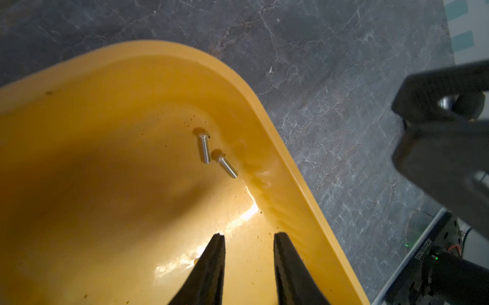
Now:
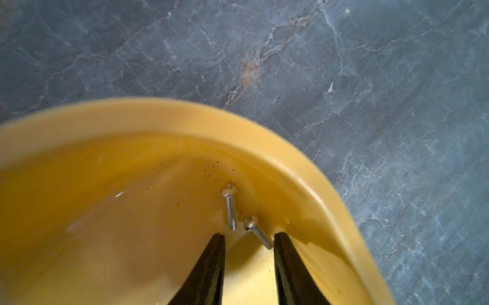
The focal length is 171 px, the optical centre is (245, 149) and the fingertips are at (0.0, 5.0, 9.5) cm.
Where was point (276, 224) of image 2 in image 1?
[239, 159]
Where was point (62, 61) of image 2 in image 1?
[73, 39]
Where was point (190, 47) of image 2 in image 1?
[170, 36]
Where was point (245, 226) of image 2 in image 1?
[217, 161]
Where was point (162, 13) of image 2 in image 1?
[149, 11]
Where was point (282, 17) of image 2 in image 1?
[234, 20]
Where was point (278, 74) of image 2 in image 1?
[234, 58]
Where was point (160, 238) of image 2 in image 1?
[152, 172]
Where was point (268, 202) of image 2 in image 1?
[231, 144]
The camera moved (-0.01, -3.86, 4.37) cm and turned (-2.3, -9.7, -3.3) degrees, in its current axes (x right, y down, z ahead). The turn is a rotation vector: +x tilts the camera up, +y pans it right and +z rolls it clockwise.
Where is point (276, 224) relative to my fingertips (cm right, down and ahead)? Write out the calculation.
In image 1: (239, 159)
Lens distortion: small
Without the rotation = (239, 159) rotated by (2.3, 9.7, 3.3) degrees = (268, 153)
Disparity in y = 153 − 224 = -71 px
Pixels from centre = 153 − 149 = 4 px
Depth = (focal length × move down − pixels from centre × move ahead) / disparity = (171 × (-3.86) − 4 × 4.37) / (-71) = (-660.06 − 17.48) / (-71) = -677.54 / (-71) = 9.5 cm
Right of the camera ≈ 1.8 cm
Down from the camera ≈ 4.0 cm
Offset = (right, down, depth) − fingertips = (1.8, 4.0, 9.5) − (0.0, 5.0, 9.5) = (1.8, -1.0, 0.0) cm
Would closing now pinch that exact spot? maybe
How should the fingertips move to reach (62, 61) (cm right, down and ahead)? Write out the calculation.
In image 1: (73, 39)
Lens distortion: small
Without the rotation = (73, 39) rotated by (2.3, 9.7, 3.3) degrees = (126, 37)
Disparity in x = 126 − 62 = 64 px
Pixels from centre = 126 − 245 = -119 px
Depth = (focal length × move right − pixels from centre × move ahead) / disparity = (171 × (-0.01) − (-119) × 4.37) / 64 = (-1.71 − (-520.03)) / 64 = 518.32 / 64 = 8.1 cm
Right of the camera ≈ -8.7 cm
Down from the camera ≈ -3.9 cm
Offset = (right, down, depth) − fingertips = (-8.7, -3.9, 8.1) − (0.0, 5.0, 9.5) = (-8.7, -8.9, -1.4) cm
Would closing now pinch that exact spot? no
